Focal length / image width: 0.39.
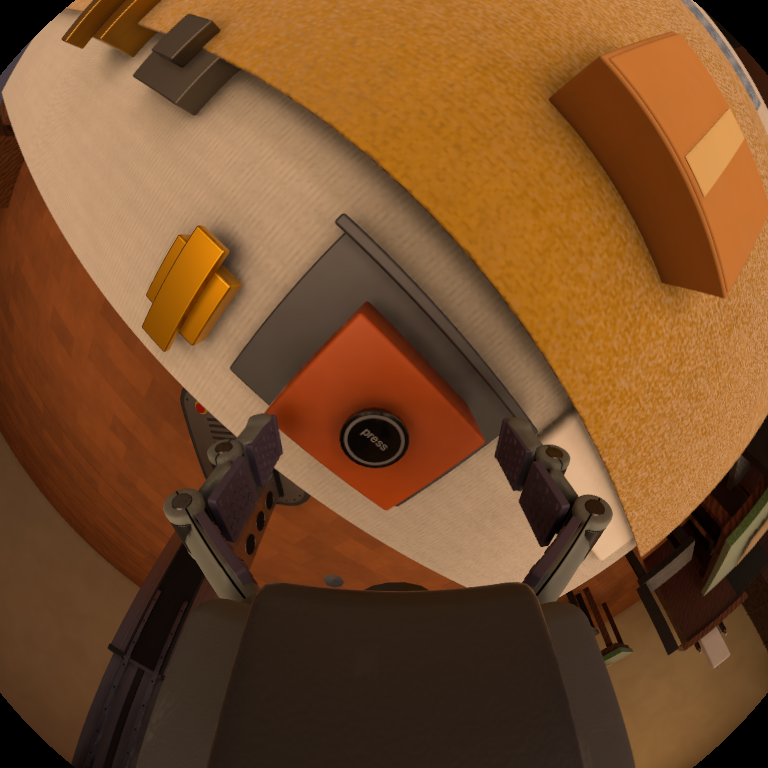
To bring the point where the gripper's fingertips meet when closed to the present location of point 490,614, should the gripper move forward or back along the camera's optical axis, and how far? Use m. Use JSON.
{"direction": "back", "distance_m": 0.116}

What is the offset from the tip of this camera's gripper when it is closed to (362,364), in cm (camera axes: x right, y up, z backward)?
(-1.3, 3.4, -0.5)

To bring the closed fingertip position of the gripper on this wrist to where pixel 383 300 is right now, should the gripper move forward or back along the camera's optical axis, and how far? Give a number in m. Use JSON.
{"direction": "forward", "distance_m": 0.039}

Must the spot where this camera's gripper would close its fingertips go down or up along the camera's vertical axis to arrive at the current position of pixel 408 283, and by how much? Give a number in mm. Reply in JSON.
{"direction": "up", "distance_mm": 79}

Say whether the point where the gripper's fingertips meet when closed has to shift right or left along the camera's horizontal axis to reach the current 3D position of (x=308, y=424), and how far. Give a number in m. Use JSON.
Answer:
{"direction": "left", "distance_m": 0.044}

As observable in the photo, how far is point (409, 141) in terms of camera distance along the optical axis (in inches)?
4.74

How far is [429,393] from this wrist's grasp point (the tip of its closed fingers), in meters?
0.03

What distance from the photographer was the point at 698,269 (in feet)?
0.32

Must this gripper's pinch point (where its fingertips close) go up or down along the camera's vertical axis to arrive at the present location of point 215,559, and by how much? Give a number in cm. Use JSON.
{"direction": "down", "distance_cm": 2.1}

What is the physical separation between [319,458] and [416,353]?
3.31 inches

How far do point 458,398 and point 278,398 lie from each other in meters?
0.11

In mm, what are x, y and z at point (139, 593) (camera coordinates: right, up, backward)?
(-540, -463, -377)

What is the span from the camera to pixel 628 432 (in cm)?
18.8

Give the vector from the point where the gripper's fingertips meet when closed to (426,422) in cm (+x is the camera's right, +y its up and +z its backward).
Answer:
(2.0, 0.5, -1.7)

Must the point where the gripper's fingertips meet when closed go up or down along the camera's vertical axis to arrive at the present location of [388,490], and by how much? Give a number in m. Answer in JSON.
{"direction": "down", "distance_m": 0.040}

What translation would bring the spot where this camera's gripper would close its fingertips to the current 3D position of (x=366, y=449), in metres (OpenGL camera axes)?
(-0.012, -0.009, -0.013)

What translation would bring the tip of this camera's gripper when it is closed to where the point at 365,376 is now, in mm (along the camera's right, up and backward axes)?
(-12, 29, -7)

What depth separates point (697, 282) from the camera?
0.338 ft

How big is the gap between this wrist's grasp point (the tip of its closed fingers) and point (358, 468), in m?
0.04

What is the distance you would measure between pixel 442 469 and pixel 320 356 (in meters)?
0.10
